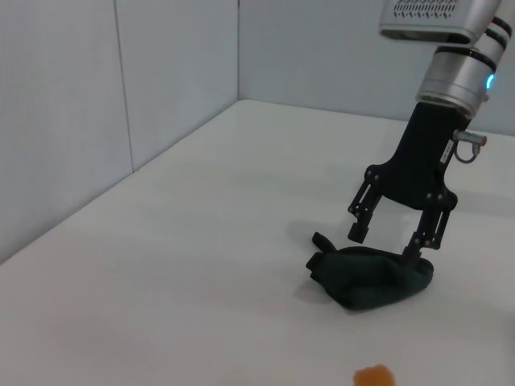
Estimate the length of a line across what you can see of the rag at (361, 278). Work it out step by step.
True size: about 12.4 cm
Opposite edges: (318, 283), (433, 270)
Size in the image = sqrt((433 - 318)^2 + (283 - 270)^2) = 116 px
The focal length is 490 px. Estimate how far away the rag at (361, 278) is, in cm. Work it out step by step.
Distance = focal length * true size / size in the image = 490 * 12.4 / 116 = 52.4 cm
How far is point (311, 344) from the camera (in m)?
0.441
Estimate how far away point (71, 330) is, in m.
0.445
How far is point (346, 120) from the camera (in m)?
0.959
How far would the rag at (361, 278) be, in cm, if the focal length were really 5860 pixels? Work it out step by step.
Distance = focal length * true size / size in the image = 5860 * 12.4 / 116 = 626.4 cm
